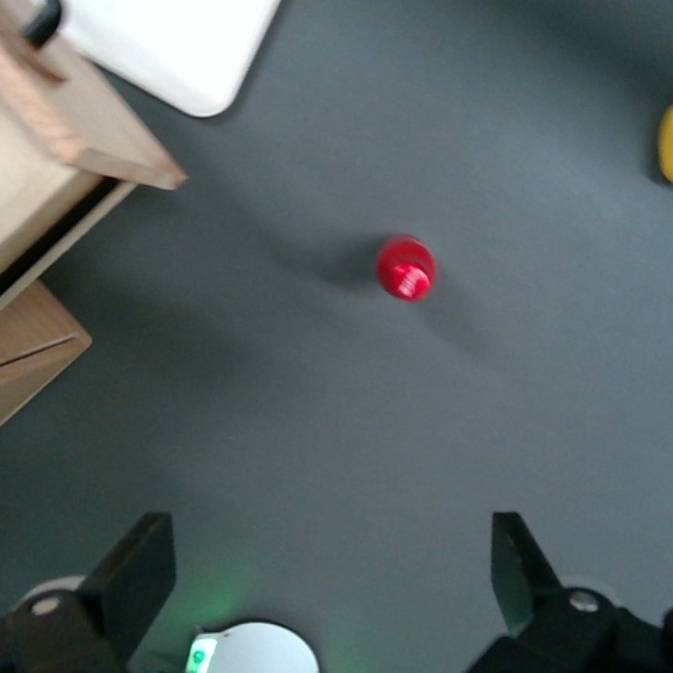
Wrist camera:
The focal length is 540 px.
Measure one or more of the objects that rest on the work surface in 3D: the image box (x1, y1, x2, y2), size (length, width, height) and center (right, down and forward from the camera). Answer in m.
- red bottle: [377, 236, 437, 301]; [0.045, 0.041, 0.190]; [0.060, -0.069, 0.483] m

